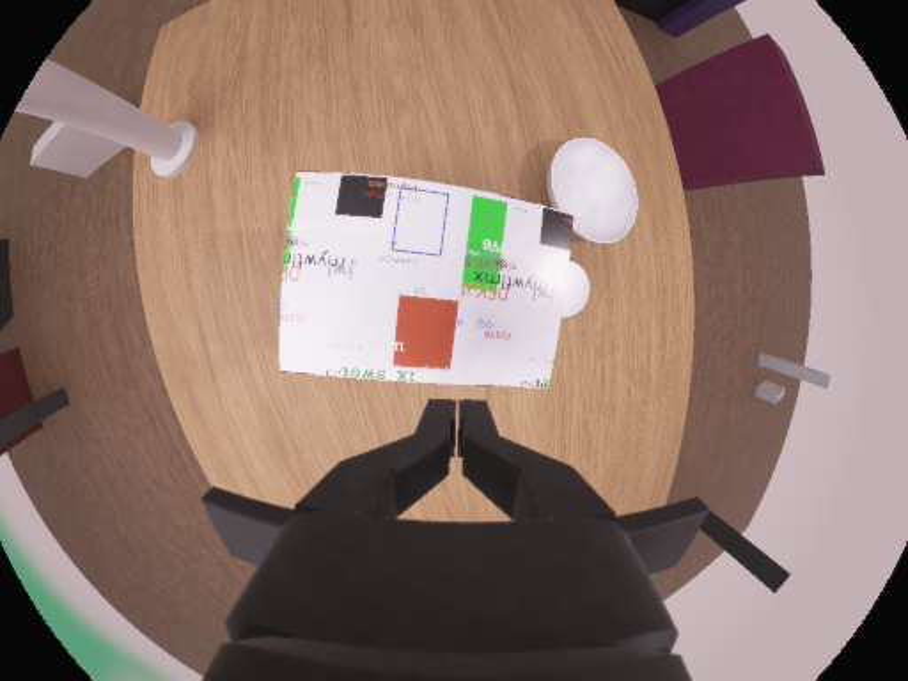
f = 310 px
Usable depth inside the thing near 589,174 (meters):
0.060 m
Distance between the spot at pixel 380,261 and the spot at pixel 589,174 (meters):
0.406 m
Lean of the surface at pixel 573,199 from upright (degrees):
90 degrees
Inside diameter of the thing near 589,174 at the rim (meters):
0.147 m
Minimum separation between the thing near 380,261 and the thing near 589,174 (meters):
0.112 m
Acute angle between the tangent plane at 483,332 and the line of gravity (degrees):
90 degrees
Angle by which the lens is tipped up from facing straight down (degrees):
17 degrees
